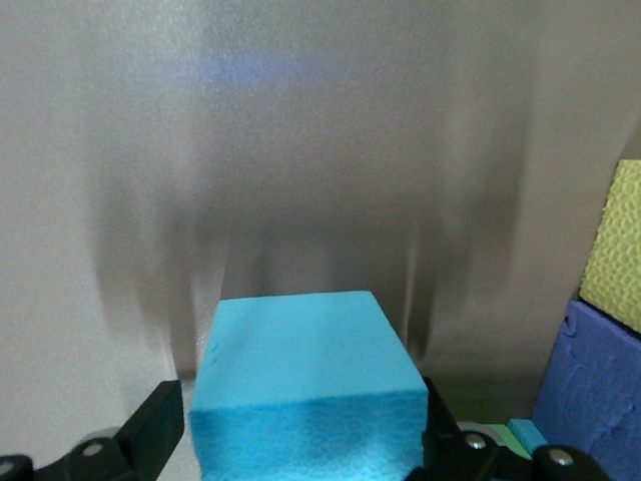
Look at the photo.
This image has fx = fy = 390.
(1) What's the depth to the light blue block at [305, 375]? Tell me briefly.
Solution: Roughly 10.6 cm from the viewpoint.
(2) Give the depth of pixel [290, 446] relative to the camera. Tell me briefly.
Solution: Looks like 9.9 cm.
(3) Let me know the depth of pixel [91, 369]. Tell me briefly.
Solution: It's about 15.2 cm away.
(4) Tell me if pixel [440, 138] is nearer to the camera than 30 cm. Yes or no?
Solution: yes
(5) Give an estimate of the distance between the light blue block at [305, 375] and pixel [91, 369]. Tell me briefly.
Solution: ~9.9 cm
